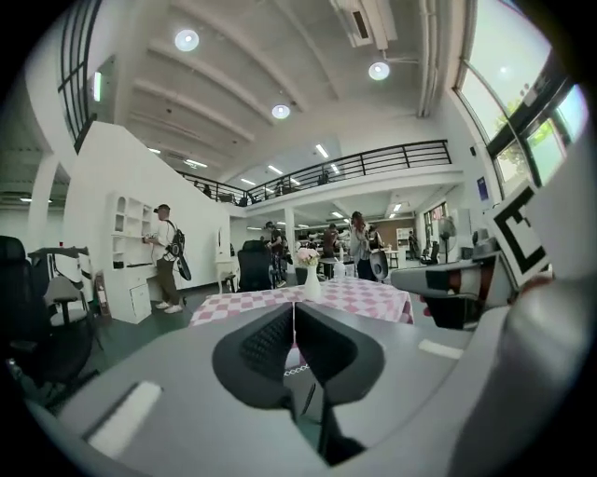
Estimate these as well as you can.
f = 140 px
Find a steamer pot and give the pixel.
This photo doesn't show any steamer pot.
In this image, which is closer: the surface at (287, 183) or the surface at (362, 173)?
Weighing the surface at (287, 183) against the surface at (362, 173) for camera distance, the nearer is the surface at (362, 173).
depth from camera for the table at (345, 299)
Along the camera's viewing axis, the table at (345, 299) is 2.4 ft out.
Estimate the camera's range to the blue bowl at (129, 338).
I don't see any blue bowl in this image.
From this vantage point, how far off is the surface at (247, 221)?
The depth of the surface at (247, 221) is 19.2 ft.
